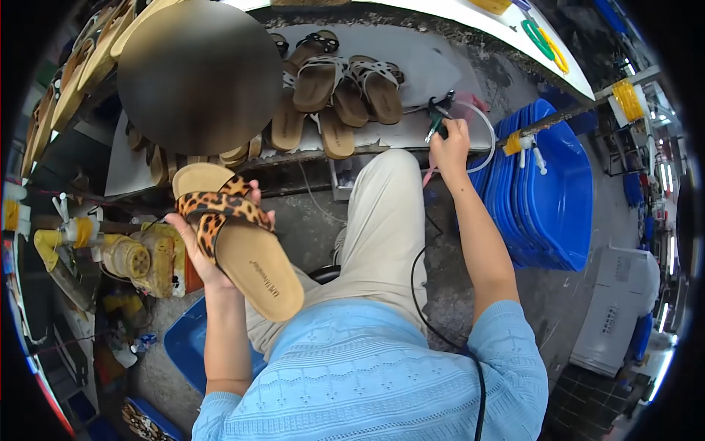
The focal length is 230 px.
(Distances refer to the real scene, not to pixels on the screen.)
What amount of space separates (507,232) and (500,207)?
0.088 m

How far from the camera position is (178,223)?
0.203 m

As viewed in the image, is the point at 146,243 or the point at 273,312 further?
the point at 146,243

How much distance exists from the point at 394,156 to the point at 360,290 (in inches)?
11.80

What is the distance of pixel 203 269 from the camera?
0.231m

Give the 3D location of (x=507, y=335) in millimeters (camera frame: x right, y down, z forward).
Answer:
(194, 134, 208)

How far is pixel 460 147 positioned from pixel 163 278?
0.873m

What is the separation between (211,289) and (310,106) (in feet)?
1.205

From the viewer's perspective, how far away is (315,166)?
2.887 feet

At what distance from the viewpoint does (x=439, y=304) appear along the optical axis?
103.7 cm

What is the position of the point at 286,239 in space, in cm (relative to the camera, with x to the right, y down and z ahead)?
(-27.4, 5.3, 94.4)

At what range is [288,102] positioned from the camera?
17.72 inches

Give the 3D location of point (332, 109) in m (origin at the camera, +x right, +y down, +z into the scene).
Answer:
(-0.043, -0.274, 0.481)

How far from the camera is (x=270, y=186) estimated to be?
85.3 centimetres

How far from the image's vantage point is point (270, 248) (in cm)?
27.0

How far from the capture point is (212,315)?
26.1 centimetres

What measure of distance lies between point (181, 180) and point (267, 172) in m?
0.599

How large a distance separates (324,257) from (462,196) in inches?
27.74

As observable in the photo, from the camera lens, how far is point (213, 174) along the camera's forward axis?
0.807 feet
